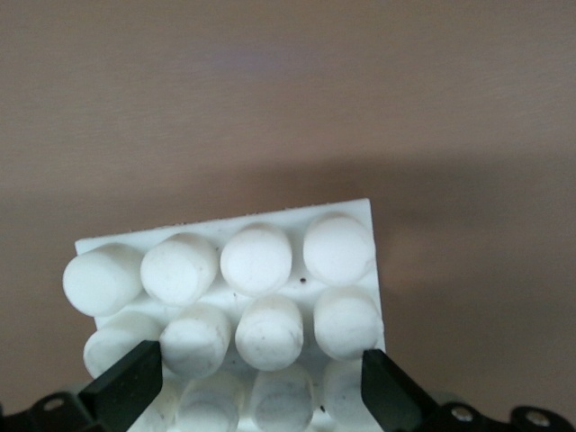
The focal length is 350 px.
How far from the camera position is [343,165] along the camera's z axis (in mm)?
149

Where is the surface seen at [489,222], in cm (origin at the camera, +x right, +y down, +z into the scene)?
(8.7, 0.2, 15.1)

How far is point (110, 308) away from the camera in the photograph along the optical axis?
0.134 meters

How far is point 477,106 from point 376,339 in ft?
0.340

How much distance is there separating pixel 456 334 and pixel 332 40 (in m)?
0.141

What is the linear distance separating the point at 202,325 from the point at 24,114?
0.120 m

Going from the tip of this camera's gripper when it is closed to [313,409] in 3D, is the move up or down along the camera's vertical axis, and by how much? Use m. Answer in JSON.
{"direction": "down", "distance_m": 0.020}

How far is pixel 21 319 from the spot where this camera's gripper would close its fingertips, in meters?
0.119

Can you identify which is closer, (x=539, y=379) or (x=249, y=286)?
(x=249, y=286)

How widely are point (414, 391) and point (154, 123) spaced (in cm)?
14.1

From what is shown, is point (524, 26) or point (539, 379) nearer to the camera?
point (524, 26)

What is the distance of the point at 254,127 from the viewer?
5.82 inches

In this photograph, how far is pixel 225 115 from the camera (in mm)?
147

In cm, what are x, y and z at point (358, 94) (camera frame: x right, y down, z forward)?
(2.8, -5.1, 14.4)

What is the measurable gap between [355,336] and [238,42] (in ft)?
0.414

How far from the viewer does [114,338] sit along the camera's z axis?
0.138 meters

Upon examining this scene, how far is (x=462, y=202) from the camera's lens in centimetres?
15.0

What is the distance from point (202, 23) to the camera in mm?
142

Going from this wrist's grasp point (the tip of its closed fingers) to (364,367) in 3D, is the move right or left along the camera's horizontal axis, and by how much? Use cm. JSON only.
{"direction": "right", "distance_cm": 3.9}

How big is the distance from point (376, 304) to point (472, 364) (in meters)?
0.063

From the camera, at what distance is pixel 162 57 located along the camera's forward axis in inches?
5.69

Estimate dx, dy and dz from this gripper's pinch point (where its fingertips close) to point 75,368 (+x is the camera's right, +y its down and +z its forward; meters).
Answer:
(-0.094, 0.014, 0.005)

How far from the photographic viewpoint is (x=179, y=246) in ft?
0.433

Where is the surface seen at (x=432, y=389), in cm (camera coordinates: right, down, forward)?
(6.8, 8.2, 16.5)
